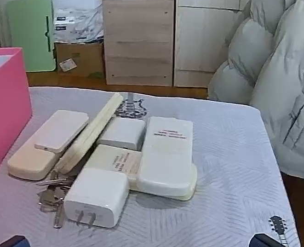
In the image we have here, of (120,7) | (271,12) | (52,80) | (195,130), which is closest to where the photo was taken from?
(195,130)

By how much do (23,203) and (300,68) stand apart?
2.492 feet

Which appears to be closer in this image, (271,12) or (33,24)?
(271,12)

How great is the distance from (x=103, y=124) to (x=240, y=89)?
78.7 cm

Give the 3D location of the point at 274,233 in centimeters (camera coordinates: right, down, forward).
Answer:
(12.2, 10.6, 31.5)

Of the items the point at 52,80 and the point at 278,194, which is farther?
the point at 52,80

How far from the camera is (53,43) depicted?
234.9 centimetres

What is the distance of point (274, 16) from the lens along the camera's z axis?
0.966m

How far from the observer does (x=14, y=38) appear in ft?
8.150

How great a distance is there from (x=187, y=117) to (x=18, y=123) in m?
0.245

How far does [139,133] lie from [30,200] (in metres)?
0.155

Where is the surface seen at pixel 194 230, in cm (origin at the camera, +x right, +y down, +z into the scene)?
(4.2, 10.2, 31.7)

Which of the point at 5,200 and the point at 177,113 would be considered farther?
the point at 177,113

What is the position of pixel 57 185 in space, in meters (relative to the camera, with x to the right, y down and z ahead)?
(-0.103, 0.068, 0.365)

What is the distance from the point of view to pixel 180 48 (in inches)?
84.81

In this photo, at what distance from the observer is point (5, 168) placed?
1.301ft

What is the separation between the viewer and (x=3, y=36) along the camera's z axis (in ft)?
8.088

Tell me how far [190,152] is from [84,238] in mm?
149

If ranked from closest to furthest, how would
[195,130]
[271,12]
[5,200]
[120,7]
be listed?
[5,200], [195,130], [271,12], [120,7]

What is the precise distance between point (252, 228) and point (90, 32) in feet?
7.061

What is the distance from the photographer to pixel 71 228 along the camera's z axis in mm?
318

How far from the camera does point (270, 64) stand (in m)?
0.860

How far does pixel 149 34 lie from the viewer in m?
2.139
